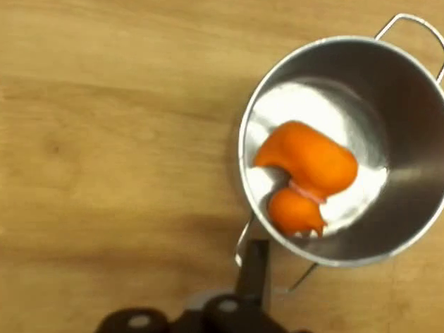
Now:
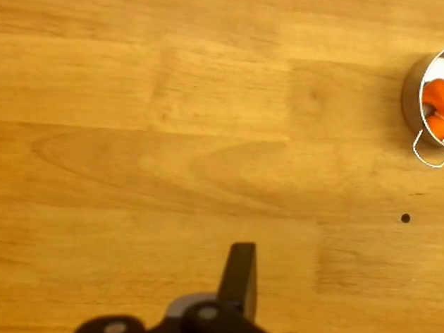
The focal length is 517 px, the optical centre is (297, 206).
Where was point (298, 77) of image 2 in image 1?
[19, 114]
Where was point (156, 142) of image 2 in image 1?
out of view
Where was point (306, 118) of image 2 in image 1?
[41, 192]
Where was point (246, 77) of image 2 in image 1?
out of view
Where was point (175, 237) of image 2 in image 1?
out of view
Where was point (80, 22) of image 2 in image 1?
out of view
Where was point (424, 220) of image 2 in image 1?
out of view
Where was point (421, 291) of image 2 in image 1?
out of view
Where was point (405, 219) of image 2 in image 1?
out of view
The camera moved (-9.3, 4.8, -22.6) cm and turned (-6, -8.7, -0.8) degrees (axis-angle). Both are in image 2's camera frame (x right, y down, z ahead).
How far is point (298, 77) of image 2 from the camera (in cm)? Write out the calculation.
Match in image 1: (19, 114)
Lens distortion: small
Corrected for the turn = (19, 114) rotated by (6, 8.7, 0.8) degrees = (110, 62)
Disparity in x = 110 - 298 = -188 px
Pixels from centre = 110 - 297 = -187 px
Depth = (focal length * move right - pixels from centre * move ahead) / disparity = (517 * (-9.3) - (-187) * (-22.6)) / (-188) = (-4808.1 - 4226.2) / (-188) = -9034.3 / (-188) = 48.1 cm
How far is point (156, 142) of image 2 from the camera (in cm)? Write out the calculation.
Match in image 1: out of view, so can't triangulate
Estimated depth: about 48.4 cm
